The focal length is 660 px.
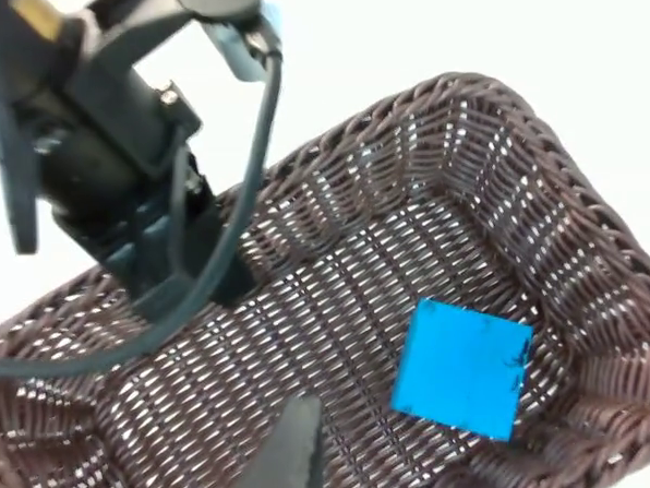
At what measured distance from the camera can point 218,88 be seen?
1.765ft

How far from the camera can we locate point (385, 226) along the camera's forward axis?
414mm

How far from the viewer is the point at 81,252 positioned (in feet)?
1.64

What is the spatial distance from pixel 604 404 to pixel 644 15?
35.2 cm

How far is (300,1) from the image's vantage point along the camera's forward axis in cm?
56.1

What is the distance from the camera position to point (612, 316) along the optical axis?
330mm

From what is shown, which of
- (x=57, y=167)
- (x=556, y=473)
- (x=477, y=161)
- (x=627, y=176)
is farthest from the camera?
(x=627, y=176)

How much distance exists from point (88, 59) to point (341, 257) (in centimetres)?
21.8

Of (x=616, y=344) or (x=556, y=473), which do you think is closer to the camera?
(x=556, y=473)

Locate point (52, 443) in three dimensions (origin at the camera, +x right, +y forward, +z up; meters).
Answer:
(-0.146, 0.359, -0.108)

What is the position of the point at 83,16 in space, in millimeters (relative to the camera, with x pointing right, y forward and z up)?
(-86, 243, 81)

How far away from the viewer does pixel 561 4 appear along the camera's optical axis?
0.54 metres

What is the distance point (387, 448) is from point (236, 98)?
0.30 metres

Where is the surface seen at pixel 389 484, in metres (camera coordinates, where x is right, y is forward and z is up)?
(0.037, 0.375, -0.136)

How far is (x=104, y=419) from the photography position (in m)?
0.41

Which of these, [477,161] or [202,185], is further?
[477,161]

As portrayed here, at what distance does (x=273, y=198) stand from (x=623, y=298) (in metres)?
0.18

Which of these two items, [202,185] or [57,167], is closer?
[57,167]

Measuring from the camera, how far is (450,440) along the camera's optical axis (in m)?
0.38

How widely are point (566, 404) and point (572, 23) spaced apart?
0.32 m

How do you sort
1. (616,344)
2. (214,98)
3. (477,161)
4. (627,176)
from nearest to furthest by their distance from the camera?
(616,344) → (477,161) → (627,176) → (214,98)

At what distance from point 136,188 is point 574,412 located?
9.54 inches

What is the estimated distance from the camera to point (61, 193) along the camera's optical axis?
0.841 feet
